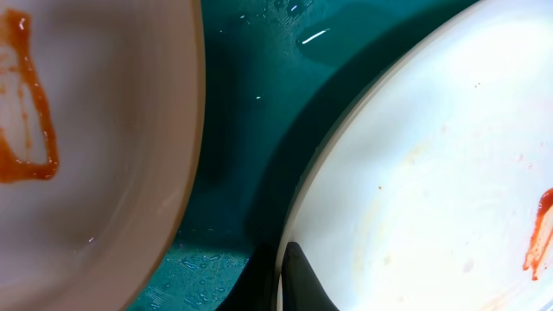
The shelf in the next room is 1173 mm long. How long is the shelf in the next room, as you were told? 1173 mm
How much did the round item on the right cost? Can't tell from the photo
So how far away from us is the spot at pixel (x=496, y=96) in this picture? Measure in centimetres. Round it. 10
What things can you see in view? Two plates with red smears, a dark teal surface, black gripper tips
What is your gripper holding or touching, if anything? The rim of the white plate
